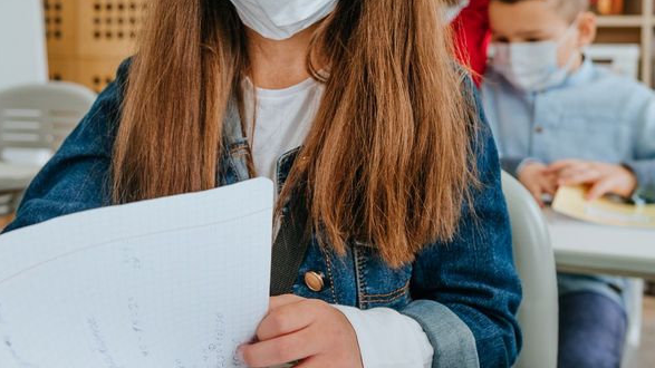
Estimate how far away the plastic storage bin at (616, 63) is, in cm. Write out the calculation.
Edges: (586, 54), (640, 55)
Real span: about 20.3 cm
Apparent span = sqrt((640 - 586)^2 + (55 - 54)^2) = 54 px
Focal length: about 880 px
Distance from the camera = focal length * real span / apparent span = 880 * 20.3 / 54 = 330.8 cm
